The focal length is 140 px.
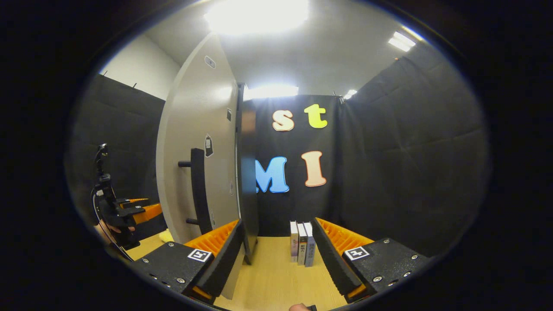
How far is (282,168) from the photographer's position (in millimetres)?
976

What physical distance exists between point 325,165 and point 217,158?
32.35 inches

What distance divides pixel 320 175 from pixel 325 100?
0.776 meters

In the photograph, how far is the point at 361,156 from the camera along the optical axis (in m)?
0.777

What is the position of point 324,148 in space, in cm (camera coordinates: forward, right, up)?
(99.7, 35.4, 8.8)

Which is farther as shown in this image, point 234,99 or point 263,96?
point 263,96

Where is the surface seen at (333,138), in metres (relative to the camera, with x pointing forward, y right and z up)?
(1.010, 0.442, 0.176)

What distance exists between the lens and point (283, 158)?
99.6 centimetres

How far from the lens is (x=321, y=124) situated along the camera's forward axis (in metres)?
1.053

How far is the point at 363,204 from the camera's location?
2.240ft

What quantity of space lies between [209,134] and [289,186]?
77.1 centimetres

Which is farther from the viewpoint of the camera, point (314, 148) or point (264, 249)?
point (314, 148)

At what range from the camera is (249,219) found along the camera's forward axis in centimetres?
53.7

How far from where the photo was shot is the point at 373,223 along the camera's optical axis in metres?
0.558

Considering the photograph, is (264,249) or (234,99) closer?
(234,99)

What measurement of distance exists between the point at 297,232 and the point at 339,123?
3.213 ft

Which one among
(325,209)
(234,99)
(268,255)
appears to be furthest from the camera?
(325,209)

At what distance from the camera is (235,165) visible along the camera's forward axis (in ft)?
1.462

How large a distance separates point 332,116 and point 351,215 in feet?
2.931

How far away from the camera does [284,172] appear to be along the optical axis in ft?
3.184

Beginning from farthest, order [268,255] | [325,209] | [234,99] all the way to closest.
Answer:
[325,209], [268,255], [234,99]

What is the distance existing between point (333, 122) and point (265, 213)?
0.971 metres

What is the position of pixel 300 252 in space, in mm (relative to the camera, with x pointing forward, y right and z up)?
(431, 94, -433)
